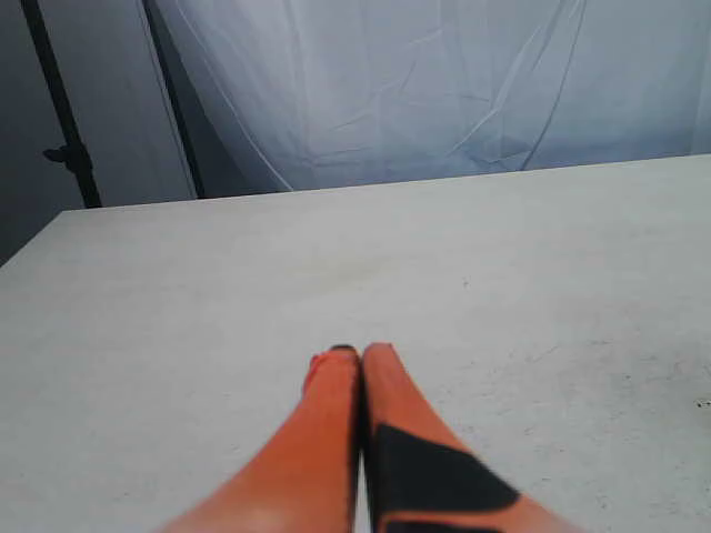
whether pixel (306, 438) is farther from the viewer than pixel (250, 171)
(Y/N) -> N.
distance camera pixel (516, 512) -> Estimated at 6 cm.
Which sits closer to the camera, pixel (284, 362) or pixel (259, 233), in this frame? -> Pixel (284, 362) is in front.
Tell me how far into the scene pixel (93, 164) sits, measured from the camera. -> About 90 cm from the camera.
